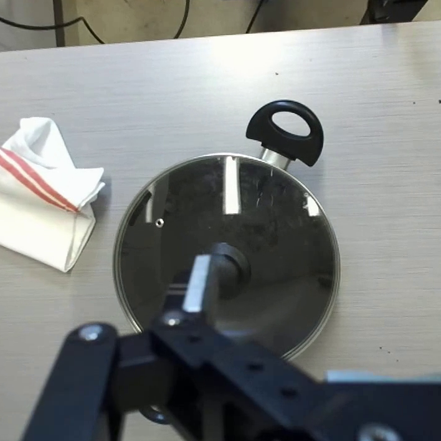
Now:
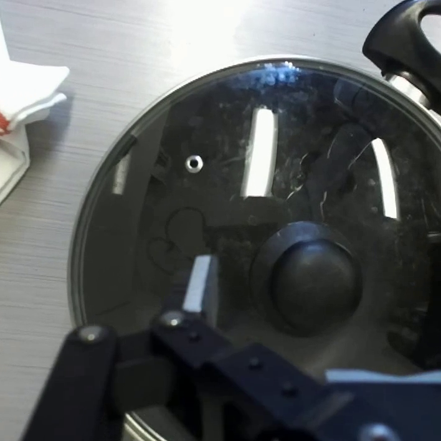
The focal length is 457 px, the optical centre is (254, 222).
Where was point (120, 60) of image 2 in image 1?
[131, 151]
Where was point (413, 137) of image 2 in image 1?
[273, 187]
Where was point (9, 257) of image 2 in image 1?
[95, 273]
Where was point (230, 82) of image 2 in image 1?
[171, 178]
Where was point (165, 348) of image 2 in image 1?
on the gripper
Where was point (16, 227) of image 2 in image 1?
[95, 255]
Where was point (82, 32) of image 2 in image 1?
[108, 139]
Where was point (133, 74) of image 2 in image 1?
[140, 157]
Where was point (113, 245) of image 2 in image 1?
[131, 268]
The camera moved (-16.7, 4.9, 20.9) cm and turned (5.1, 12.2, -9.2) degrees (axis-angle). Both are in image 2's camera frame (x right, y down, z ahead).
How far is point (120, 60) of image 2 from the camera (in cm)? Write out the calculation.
Match in image 1: (131, 151)
Lens distortion: small
Without the rotation = (131, 151) rotated by (-5.1, -12.2, 9.2) degrees = (32, 160)
Parallax in y = 160 - 60 = 100 px
Pixels from centre = 160 - 222 = -62 px
Depth = (focal length · move down - pixels from centre · move ahead) / parallax = (457 · 4.9 - (-62) · 20.9) / 100 = (2239.3 - (-1295.8)) / 100 = 3535.1 / 100 = 35.4 cm
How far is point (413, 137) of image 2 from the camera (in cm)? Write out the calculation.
Match in image 1: (273, 187)
Lens distortion: small
Without the rotation = (273, 187) rotated by (-5.1, -12.2, 9.2) degrees = (178, 223)
Parallax in x = 178 - 413 = -235 px
Pixels from centre = 178 - 254 = -76 px
Depth = (focal length · move right - pixels from centre · move ahead) / parallax = (457 · (-16.7) - (-76) · 20.9) / (-235) = (-7631.9 - (-1588.4)) / (-235) = -6043.5 / (-235) = 25.7 cm
